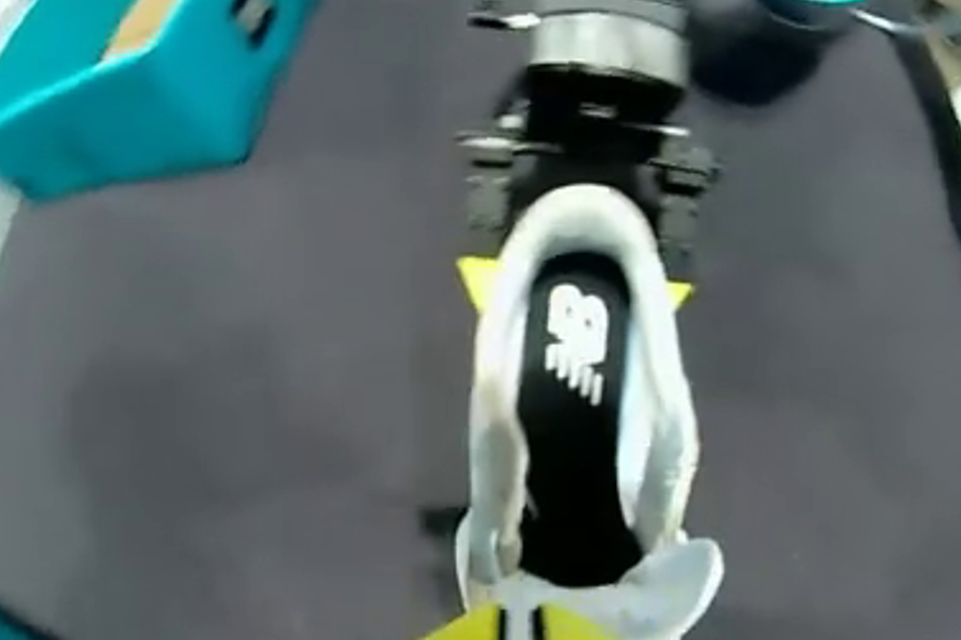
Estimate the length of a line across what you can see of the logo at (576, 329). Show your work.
True size ≈ 5.3 cm
Edges: (571, 389), (581, 290)
Size in pixels = √((581 − 571)² + (389 − 290)²) = 100 px
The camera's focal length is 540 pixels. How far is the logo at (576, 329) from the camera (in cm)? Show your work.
Distance = focal length × true size ÷ size in pixels = 540 × 5.3 ÷ 100 = 28.6 cm
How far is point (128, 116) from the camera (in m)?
0.265
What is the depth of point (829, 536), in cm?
29.5
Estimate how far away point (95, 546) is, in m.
0.301
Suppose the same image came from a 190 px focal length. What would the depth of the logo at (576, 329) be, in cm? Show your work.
Distance = focal length × true size ÷ size in pixels = 190 × 5.3 ÷ 100 = 10.1 cm
